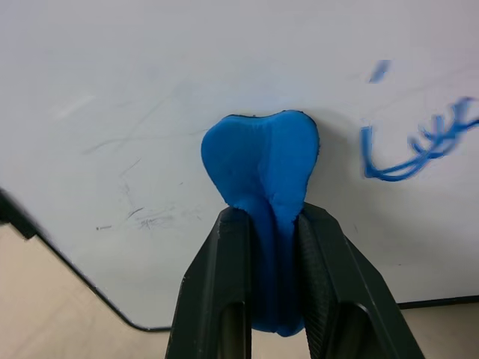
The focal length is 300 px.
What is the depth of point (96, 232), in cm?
13.7
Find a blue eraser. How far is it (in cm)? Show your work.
Location: (258, 158)
Opposite edges: (260, 117), (260, 329)
Size in pixels = 329 − 117 = 212 px
Actual size ≈ 6.0 cm
Distance = focal length × actual size ÷ size in pixels = 300 × 6.0 ÷ 212 = 8.5 cm
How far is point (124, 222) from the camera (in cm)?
13.2
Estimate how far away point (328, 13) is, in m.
0.076
